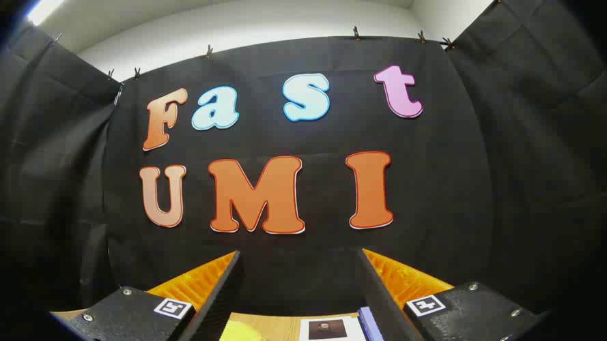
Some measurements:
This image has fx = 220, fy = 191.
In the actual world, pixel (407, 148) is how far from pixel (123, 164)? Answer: around 1509 millimetres
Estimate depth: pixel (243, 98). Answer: around 1038 millimetres
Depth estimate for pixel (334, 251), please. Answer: around 811 millimetres
